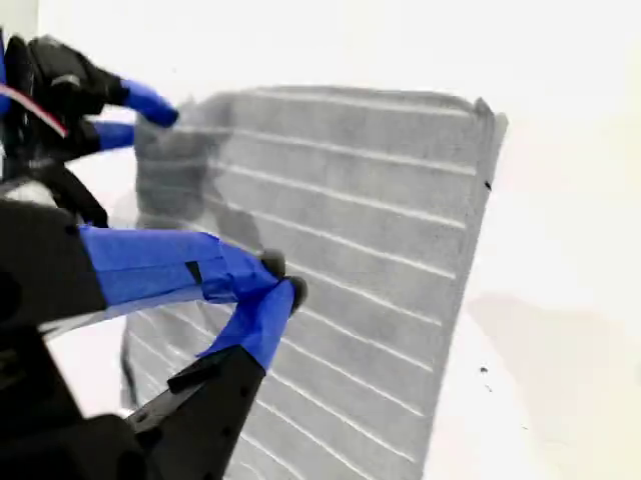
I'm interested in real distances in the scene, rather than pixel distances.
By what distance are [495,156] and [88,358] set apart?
462 millimetres

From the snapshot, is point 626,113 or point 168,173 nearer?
point 626,113

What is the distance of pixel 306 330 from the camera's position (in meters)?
0.280

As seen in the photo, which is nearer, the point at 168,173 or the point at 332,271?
the point at 332,271

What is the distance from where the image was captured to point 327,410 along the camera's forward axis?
0.273 metres

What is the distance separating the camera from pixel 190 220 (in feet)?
1.121

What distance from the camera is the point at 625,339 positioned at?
0.176 metres

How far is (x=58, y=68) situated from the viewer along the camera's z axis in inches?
10.24

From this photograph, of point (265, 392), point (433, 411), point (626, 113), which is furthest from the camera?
point (265, 392)

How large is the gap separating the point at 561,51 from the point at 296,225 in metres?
0.162

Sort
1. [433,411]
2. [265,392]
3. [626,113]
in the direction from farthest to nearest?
[265,392]
[433,411]
[626,113]

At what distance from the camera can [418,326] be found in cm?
23.2

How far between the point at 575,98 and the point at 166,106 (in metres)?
0.267

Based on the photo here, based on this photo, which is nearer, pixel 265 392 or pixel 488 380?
pixel 488 380

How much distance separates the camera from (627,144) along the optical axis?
16.8 centimetres

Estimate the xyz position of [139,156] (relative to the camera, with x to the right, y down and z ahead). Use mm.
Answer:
(-154, -69, 380)

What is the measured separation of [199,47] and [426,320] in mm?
248

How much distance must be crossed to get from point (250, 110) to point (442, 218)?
0.147m

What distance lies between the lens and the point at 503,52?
193mm

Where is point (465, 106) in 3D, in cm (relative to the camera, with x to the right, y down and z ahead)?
(6.3, -6.0, 20.4)

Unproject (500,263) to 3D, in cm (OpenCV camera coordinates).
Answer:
(7.9, 1.1, 20.3)

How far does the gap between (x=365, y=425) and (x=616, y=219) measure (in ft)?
0.541

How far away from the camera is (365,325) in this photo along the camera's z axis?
252 millimetres
